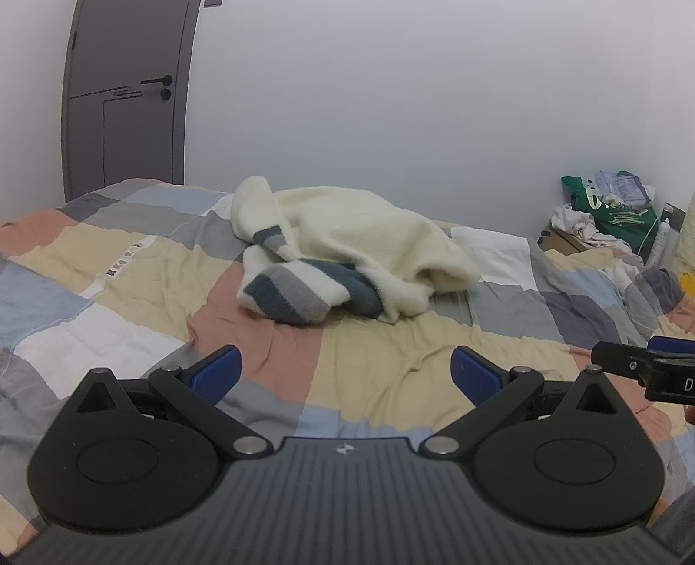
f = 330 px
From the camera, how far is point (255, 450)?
Approx. 0.059 m
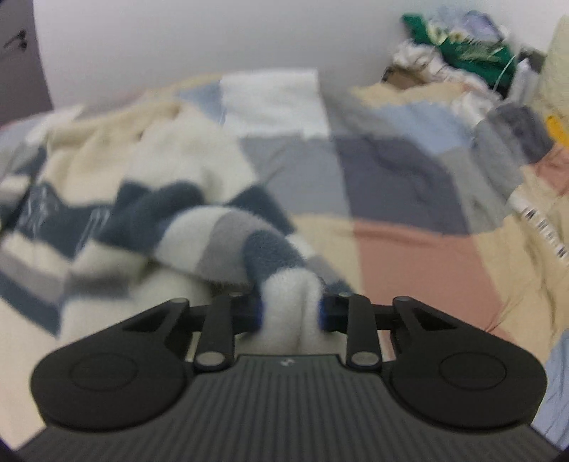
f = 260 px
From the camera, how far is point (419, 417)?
Approx. 0.037 m
